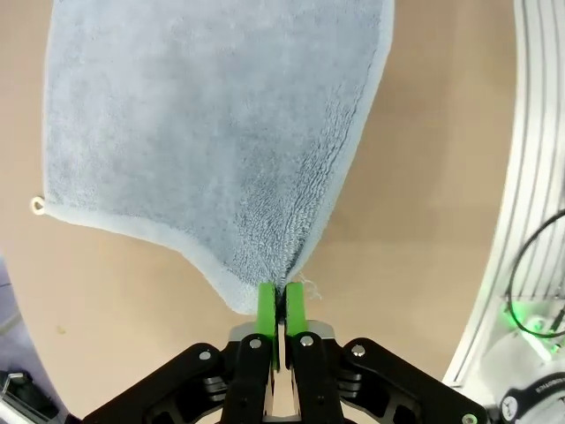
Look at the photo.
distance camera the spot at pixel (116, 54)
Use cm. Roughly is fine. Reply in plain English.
The spot at pixel (116, 54) lies at roughly 23 centimeters from the camera.
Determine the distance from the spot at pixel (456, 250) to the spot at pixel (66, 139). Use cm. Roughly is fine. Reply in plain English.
The spot at pixel (456, 250) and the spot at pixel (66, 139) sit about 38 centimeters from each other.
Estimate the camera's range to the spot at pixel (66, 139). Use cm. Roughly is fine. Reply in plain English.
The depth at the spot at pixel (66, 139) is 26 centimeters.
